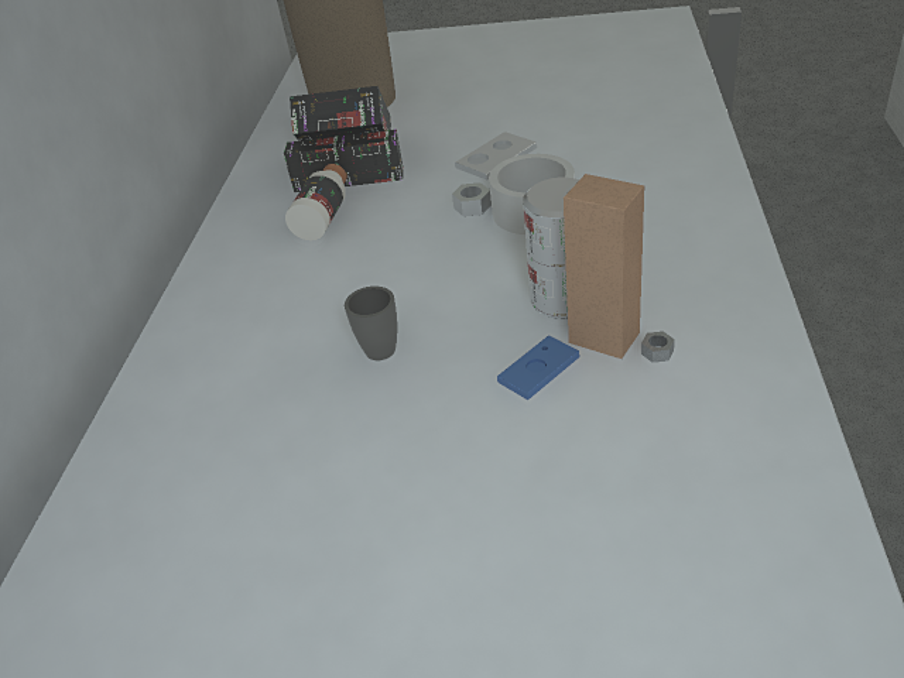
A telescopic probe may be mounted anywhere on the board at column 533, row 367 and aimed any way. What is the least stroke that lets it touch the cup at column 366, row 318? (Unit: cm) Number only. 11
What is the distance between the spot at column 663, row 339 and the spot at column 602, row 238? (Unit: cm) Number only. 13
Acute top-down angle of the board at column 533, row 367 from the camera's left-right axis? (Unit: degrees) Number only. 44
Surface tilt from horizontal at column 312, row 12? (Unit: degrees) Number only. 89
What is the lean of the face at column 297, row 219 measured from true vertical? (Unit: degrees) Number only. 0
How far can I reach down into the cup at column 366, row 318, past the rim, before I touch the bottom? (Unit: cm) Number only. 6
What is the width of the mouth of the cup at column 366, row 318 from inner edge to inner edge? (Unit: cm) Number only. 4
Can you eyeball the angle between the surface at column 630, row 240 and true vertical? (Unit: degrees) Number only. 0
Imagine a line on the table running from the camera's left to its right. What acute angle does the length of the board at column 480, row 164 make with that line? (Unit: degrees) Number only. 46
